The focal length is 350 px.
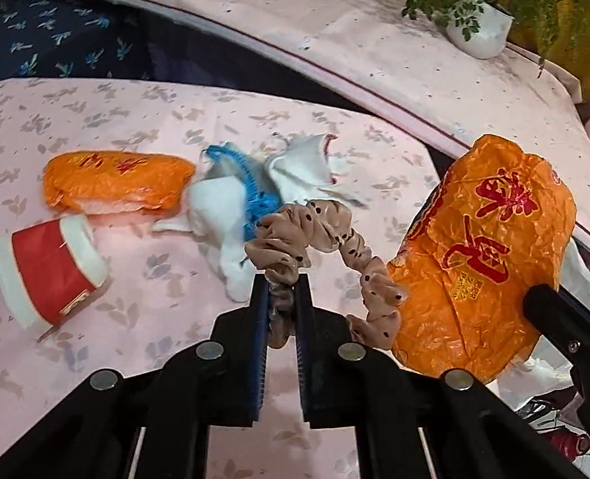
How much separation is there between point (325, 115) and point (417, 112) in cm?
13.0

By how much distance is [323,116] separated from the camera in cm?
42.1

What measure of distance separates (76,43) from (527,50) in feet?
3.82

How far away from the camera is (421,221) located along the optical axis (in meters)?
0.17

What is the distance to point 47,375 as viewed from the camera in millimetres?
195

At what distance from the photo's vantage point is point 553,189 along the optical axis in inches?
5.44

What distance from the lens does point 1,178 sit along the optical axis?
0.27m

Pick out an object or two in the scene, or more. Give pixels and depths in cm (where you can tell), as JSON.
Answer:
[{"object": "red-and-white paper cup", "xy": [52, 270], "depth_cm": 20.1}, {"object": "beige dotted scrunchie", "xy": [320, 245]}]

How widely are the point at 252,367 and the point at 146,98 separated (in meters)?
0.39

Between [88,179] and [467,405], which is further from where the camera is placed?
[88,179]

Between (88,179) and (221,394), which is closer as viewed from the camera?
(221,394)

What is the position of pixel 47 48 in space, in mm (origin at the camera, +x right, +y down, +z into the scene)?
(-438, -321, 425)

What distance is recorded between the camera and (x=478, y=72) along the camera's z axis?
598 mm

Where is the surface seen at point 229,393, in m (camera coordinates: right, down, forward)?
(-0.014, 0.035, 0.073)

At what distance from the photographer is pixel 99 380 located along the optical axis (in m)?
0.07

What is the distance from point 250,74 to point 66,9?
457mm

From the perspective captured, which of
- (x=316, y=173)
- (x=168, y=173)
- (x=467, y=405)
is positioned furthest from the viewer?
(x=316, y=173)

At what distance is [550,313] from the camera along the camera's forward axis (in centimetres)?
12.0
